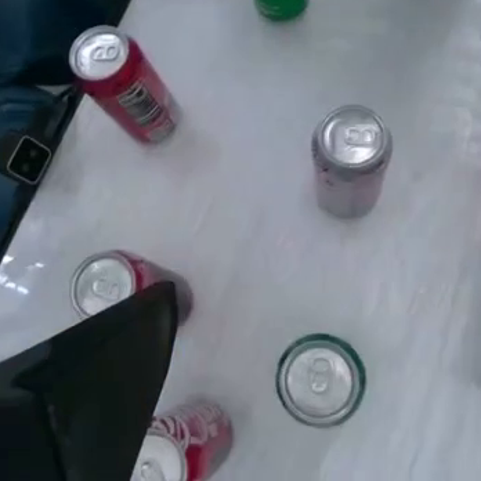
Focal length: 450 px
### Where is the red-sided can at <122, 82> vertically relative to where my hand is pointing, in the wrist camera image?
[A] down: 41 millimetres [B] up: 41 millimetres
B

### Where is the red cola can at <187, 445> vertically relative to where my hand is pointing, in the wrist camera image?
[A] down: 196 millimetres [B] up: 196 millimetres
A

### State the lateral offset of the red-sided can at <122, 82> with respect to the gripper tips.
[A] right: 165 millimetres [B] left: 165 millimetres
B

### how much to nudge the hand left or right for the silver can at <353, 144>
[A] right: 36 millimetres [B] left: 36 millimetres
A

